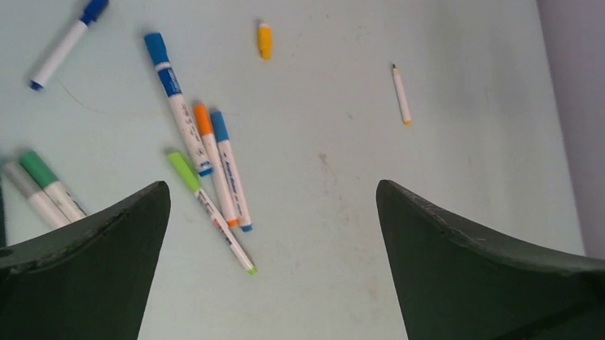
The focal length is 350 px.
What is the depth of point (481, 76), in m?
0.602
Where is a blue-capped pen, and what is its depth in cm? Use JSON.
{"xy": [97, 5], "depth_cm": 30.7}
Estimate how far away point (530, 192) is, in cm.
61.4
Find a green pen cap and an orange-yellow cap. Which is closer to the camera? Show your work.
Green pen cap: at (32, 163), depth: about 26.9 cm
Orange-yellow cap: at (205, 127), depth: about 33.9 cm
Comparison: 26.9 < 33.9
Answer: green pen cap
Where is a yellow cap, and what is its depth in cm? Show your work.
Location: (265, 43)
Endpoints: (265, 23), (265, 59)
Apparent size = 59 - 23 = 36 px
Physical size: about 4.0 cm
Depth = focal length * physical size / apparent size = 350 * 4.0 / 36 = 38.9 cm
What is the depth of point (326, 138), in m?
0.420
